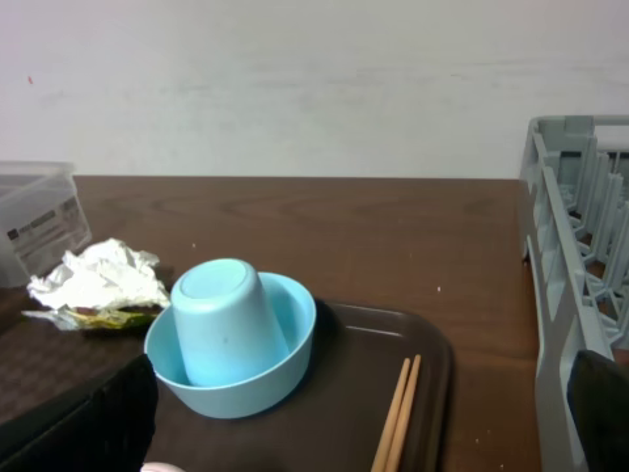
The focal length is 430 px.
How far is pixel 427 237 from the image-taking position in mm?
468

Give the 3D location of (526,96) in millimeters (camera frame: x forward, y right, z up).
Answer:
(513, 268, 177)

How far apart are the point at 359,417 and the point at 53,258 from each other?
0.405 meters

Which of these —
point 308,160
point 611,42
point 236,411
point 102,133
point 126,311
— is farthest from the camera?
point 102,133

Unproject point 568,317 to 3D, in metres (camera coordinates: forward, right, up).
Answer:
(0.217, 0.137, -0.044)

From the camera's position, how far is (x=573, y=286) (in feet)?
0.712

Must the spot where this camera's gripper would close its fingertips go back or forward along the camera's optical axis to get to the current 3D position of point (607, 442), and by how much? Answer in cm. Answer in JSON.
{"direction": "back", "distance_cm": 1.8}

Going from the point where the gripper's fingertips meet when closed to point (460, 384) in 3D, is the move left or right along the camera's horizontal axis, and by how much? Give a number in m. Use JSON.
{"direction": "right", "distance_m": 0.095}

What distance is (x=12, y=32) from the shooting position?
26.78 inches

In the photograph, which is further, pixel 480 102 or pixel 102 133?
pixel 102 133

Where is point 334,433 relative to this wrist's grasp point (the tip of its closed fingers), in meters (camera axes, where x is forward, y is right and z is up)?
(0.179, 0.005, -0.092)

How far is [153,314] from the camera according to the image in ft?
1.317

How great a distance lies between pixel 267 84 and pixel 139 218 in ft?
0.842

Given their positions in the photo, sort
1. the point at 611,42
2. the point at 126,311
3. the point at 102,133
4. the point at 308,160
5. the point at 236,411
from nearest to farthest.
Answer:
the point at 236,411 → the point at 126,311 → the point at 611,42 → the point at 308,160 → the point at 102,133

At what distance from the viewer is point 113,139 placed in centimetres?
73.2

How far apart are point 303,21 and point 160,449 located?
49.9cm

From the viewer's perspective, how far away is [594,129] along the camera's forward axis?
1.486ft

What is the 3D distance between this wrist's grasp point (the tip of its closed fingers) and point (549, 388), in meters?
0.199

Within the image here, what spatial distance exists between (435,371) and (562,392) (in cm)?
10.4

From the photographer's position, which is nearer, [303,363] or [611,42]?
[303,363]

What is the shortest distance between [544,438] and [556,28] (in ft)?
1.487

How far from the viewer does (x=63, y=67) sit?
27.02 inches

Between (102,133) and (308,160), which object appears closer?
(308,160)

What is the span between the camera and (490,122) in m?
0.542

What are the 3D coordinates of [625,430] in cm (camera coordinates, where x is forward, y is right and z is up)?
(7.1, 5.6, -3.5)

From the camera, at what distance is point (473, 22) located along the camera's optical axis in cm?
49.1

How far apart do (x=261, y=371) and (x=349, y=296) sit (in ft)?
0.438
